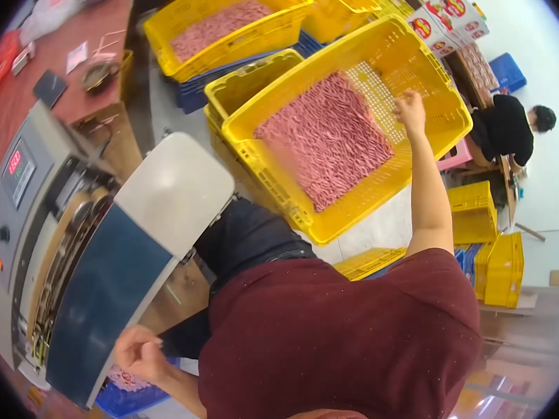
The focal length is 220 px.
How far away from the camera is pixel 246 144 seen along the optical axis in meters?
0.490

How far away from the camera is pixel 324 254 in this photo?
1.171 m

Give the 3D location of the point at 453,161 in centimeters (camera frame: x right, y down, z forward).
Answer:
(139.9, -38.0, 126.5)

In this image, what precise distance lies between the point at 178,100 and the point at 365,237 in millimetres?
1300

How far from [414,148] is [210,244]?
49.3 centimetres

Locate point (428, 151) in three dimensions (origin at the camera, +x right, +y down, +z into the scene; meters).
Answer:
(0.290, -0.112, 0.333)

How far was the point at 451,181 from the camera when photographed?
1969 millimetres

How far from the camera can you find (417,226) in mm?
329

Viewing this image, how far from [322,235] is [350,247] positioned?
27.63 inches

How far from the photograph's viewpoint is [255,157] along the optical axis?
0.494 metres

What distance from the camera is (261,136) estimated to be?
2.221 feet

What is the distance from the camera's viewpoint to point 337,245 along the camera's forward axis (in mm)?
1166

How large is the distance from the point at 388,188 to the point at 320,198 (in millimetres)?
258

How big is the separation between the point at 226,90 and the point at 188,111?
0.362 metres

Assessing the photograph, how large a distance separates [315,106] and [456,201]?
1418 mm

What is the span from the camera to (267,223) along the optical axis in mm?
481

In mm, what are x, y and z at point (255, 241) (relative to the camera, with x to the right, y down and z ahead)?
(-50, 68, 450)

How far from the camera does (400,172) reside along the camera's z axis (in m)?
0.517
